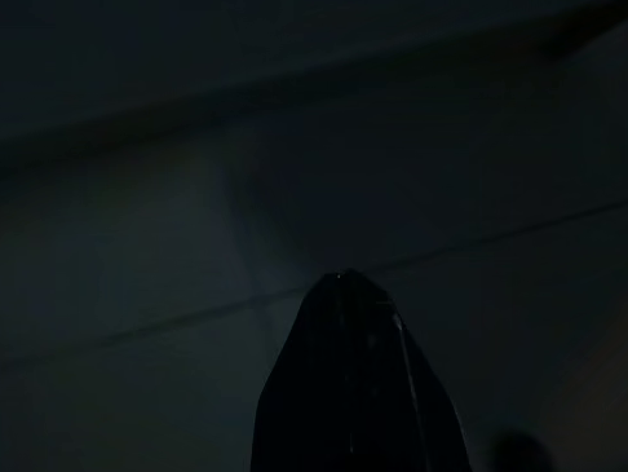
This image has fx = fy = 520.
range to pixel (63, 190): 78.8 centimeters
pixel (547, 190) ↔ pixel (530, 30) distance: 24.5 centimeters
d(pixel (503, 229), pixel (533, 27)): 30.4 centimeters
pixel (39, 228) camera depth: 77.9 centimeters
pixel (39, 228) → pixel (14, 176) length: 9.2 centimeters
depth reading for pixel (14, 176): 78.8 centimeters
